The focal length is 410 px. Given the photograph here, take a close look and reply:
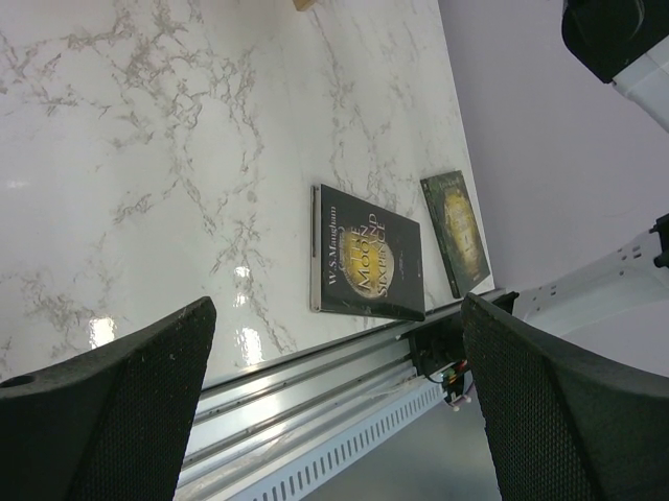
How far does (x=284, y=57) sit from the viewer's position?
1.649 ft

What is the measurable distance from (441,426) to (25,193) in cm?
58.3

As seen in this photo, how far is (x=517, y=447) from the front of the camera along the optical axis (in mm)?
102

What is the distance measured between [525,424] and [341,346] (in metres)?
0.41

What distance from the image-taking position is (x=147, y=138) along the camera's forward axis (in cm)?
35.5

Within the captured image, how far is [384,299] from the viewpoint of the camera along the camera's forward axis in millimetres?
536

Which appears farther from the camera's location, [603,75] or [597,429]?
[603,75]

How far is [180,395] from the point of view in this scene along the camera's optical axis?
117 mm

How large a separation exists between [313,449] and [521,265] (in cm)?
63.2

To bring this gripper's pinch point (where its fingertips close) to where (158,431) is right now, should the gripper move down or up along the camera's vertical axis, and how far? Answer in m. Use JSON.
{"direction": "down", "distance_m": 0.028}

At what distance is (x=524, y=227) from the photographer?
85.9cm

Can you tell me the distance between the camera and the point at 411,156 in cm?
69.3

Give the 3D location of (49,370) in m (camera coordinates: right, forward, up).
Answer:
(-0.061, 0.085, -0.025)

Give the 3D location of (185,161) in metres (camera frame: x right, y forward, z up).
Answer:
(-0.143, 0.378, 0.084)

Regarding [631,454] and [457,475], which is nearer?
[631,454]

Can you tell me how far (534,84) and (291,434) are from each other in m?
0.81

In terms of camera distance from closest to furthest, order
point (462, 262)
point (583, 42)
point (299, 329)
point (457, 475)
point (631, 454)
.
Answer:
point (631, 454)
point (583, 42)
point (299, 329)
point (457, 475)
point (462, 262)

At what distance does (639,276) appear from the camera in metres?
0.41

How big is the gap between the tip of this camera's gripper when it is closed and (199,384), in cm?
5.3

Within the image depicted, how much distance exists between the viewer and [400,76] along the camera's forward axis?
0.72m

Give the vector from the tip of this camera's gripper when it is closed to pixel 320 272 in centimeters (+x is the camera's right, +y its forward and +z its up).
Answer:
(-2.1, 31.3, -0.5)

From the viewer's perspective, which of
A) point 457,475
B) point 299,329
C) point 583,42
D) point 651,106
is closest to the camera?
point 583,42

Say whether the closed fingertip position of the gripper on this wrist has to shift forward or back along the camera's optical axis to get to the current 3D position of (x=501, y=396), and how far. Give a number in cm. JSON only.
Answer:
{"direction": "back", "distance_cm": 3.7}

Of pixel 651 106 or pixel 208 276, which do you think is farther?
pixel 208 276

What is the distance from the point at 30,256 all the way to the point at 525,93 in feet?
2.90

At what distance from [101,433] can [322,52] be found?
1.880ft

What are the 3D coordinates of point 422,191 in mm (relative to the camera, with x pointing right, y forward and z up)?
(141, 702, 104)
